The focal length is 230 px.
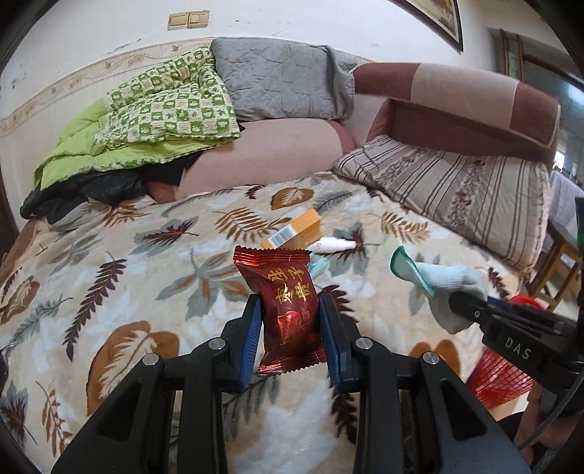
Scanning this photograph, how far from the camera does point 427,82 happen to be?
558 mm

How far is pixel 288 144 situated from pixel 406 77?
59.0 cm

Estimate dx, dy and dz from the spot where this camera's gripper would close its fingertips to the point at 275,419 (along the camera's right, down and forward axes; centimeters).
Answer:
(-1.5, 13.7, 3.8)

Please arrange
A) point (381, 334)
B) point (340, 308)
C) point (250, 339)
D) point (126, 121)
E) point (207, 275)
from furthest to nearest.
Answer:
1. point (126, 121)
2. point (207, 275)
3. point (340, 308)
4. point (381, 334)
5. point (250, 339)

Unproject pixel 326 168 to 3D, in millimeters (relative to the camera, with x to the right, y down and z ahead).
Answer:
(135, -280, 809)

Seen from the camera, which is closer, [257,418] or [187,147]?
[257,418]

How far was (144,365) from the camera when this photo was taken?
0.193 feet

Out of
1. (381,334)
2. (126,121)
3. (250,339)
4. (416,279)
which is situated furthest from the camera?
(126,121)

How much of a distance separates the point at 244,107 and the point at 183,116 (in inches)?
8.75

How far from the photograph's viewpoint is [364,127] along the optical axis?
83.6 cm

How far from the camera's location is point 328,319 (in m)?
0.097

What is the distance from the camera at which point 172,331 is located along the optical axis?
24.3 centimetres

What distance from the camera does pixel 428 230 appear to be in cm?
48.0

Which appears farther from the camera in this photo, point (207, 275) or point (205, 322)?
point (207, 275)

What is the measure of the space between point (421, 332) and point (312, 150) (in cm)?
69.2

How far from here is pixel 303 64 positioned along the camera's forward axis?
2.298 feet

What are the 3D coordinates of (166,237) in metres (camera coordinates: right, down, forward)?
(-0.262, -0.011, 0.422)

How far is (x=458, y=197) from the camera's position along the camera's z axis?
491 millimetres

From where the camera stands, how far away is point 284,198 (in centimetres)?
60.2

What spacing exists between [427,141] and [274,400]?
3.112ft

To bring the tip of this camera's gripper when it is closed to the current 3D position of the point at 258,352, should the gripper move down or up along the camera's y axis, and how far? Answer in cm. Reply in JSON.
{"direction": "down", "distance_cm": 7.1}

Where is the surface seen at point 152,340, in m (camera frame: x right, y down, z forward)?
(-0.175, 0.123, 0.224)

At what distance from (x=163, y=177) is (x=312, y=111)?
0.637 meters

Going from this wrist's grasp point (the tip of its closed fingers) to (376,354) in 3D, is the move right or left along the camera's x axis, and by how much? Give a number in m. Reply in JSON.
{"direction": "right", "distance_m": 0.032}

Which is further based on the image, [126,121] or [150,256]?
[126,121]

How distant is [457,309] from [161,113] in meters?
0.765

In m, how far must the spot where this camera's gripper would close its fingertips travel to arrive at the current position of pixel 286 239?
0.225
